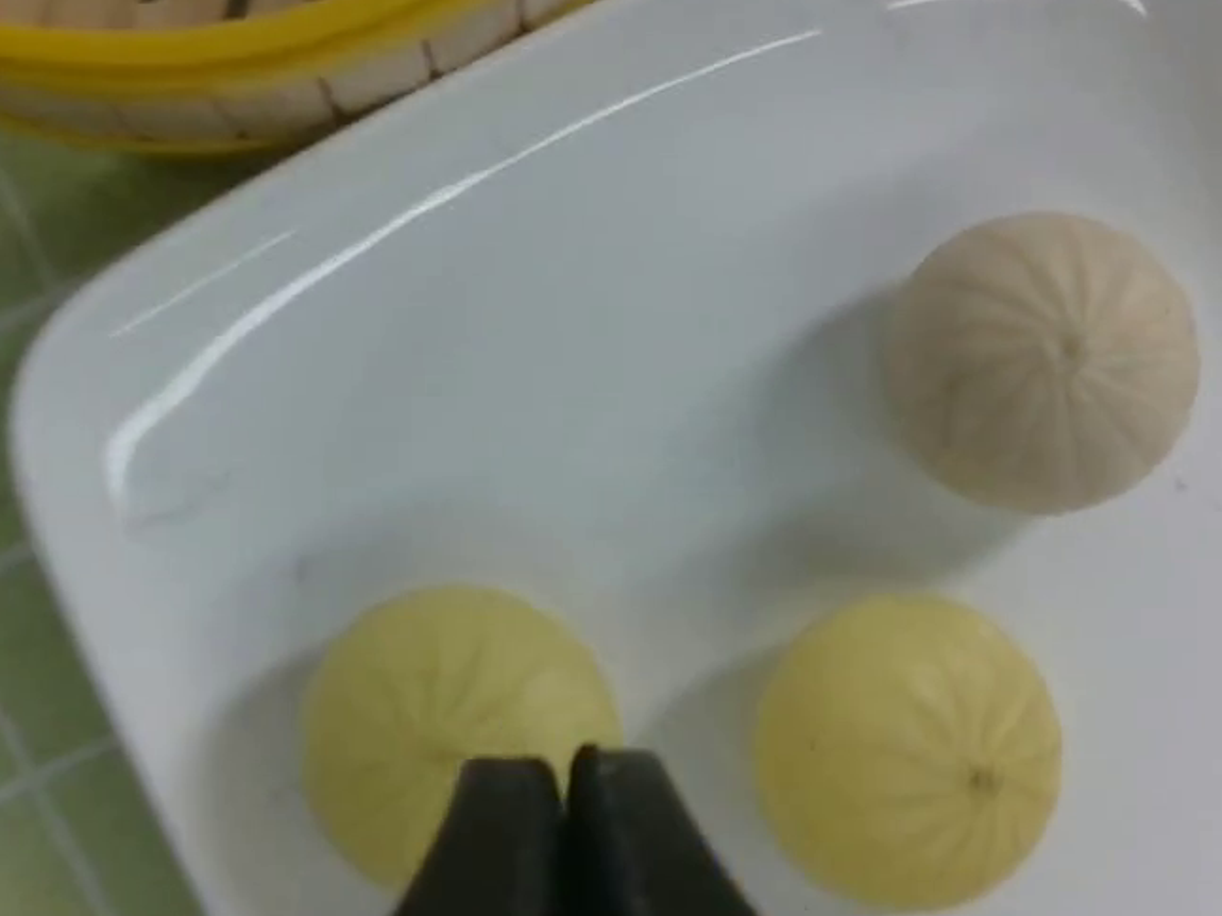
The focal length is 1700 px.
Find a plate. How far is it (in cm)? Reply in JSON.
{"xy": [586, 354], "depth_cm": 31.9}
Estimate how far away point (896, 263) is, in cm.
31.9
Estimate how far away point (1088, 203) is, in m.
0.319
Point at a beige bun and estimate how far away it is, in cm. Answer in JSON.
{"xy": [1041, 359], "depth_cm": 27.8}
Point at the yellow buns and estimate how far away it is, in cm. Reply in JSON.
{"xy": [444, 705], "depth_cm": 28.4}
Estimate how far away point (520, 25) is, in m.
0.302
